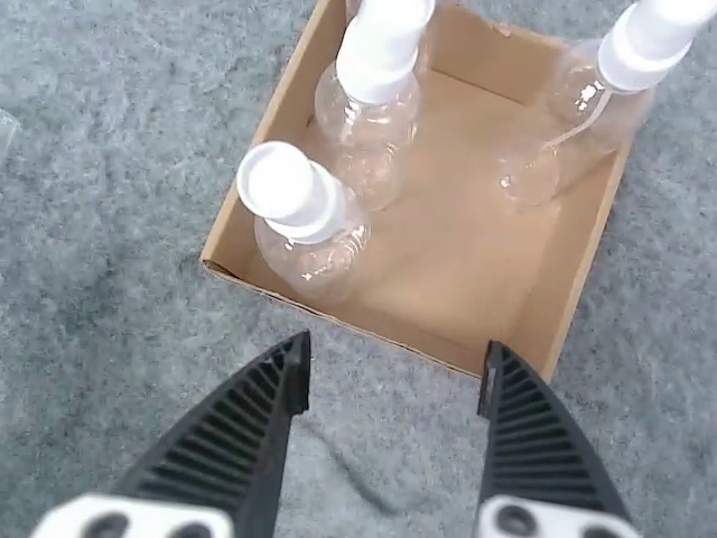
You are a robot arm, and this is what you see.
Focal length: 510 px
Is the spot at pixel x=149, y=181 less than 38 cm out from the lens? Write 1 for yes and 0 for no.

1

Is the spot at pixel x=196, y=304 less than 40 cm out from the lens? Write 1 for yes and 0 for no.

1

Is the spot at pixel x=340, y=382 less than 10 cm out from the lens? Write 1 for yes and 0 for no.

0

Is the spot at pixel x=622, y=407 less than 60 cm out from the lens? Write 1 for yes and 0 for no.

1

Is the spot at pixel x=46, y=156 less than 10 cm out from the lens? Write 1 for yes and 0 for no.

0

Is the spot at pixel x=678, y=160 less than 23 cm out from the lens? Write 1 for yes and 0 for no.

0

